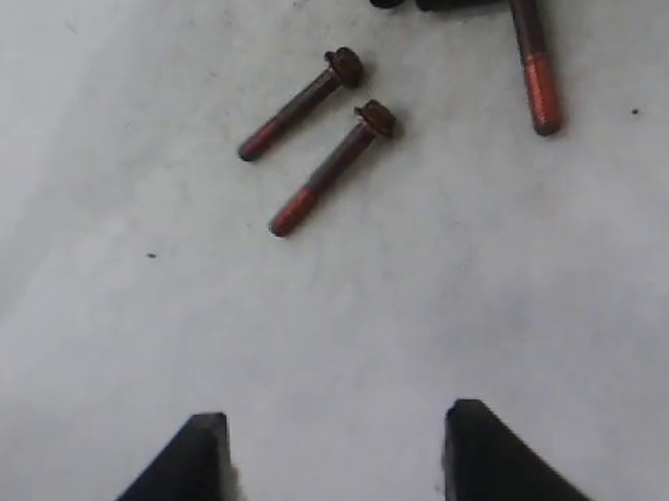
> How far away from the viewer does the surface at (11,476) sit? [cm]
37.3
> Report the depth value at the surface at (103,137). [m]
0.412
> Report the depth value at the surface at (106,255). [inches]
15.0
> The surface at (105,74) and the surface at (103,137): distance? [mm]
46
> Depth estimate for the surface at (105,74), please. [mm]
429
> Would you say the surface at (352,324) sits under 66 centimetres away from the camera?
Yes
